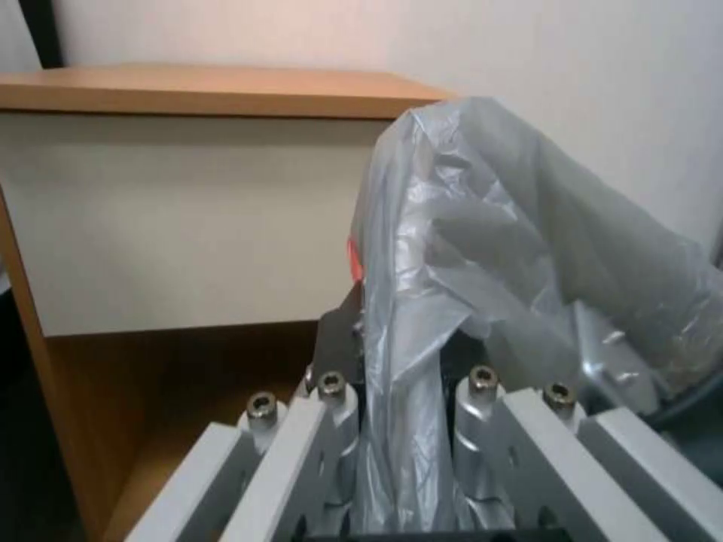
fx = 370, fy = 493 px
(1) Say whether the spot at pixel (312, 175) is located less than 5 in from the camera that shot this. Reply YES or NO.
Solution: NO
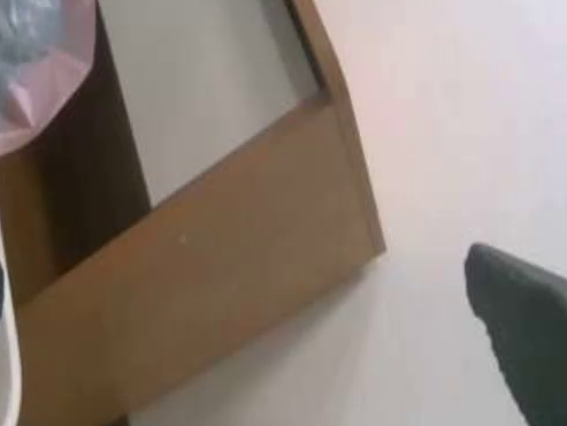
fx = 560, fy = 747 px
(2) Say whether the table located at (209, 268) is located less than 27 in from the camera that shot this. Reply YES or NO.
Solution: YES
